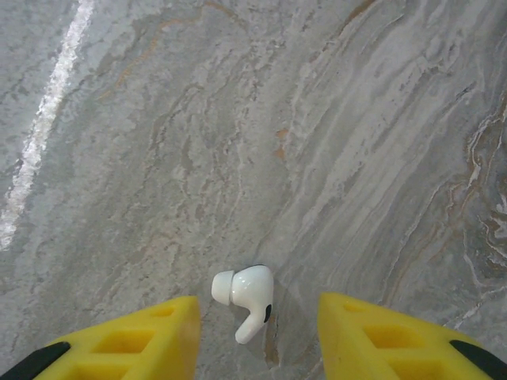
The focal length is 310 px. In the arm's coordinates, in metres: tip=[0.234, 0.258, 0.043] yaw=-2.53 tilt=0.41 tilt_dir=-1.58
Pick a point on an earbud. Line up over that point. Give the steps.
Earbud: at (247, 288)
Where the gripper would land: (243, 277)
Gap right in the picture: about 0.001 m
Gap up in the picture: about -0.003 m
Picture right, in the arm's axes = (cos(yaw), sin(yaw)) = (cos(-2.53), sin(-2.53)) = (-0.819, -0.574)
Picture up, in the arm's axes = (-sin(yaw), cos(yaw)) = (0.574, -0.819)
Move = gap right * picture right + gap up * picture up = 0.001 * (-0.819, -0.574) + (-0.003) * (0.574, -0.819) = (-0.003, 0.002) m
Goal = tip + move = (0.234, 0.258) + (-0.003, 0.002) = (0.231, 0.260) m
Length of the move = sqrt((-0.003)^2 + 0.002^2) = 0.004 m
Lined up already (within 0.02 m)? 0.004 < 0.02, so yes
